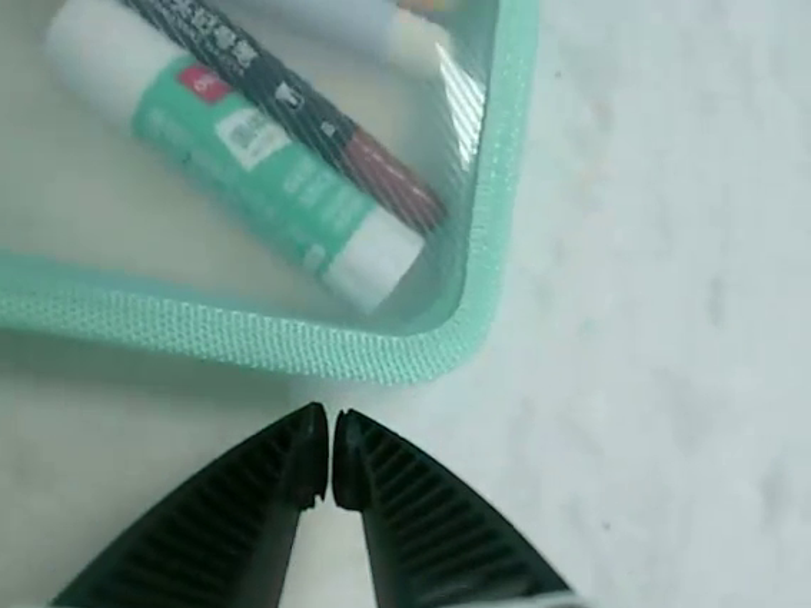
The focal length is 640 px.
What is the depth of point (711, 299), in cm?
19.1
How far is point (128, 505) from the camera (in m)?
0.159
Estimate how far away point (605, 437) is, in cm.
18.4
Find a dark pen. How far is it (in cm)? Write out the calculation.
Location: (311, 122)
Edges: (273, 119), (303, 80)
Span in pixels = √((303 - 273)² + (119 - 80)²) = 49 px
Actual span ≈ 1.3 cm
Depth = focal length × actual span / span in pixels = 640 × 1.3 / 49 = 17.0 cm
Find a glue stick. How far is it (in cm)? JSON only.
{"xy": [232, 158], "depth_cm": 15.4}
